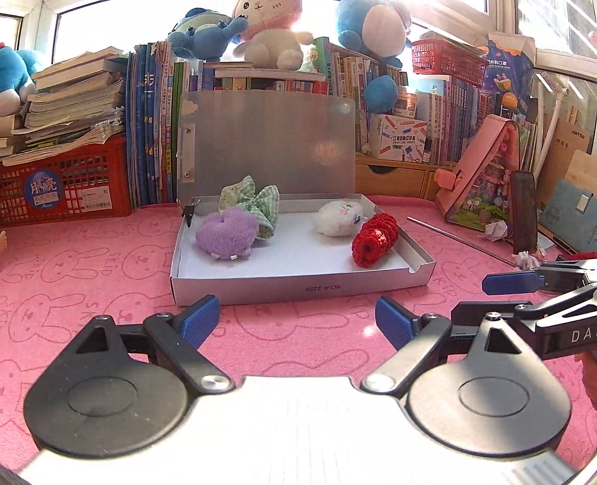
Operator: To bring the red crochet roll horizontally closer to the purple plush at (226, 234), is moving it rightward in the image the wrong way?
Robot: Yes
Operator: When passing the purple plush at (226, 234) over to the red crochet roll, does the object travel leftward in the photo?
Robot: No
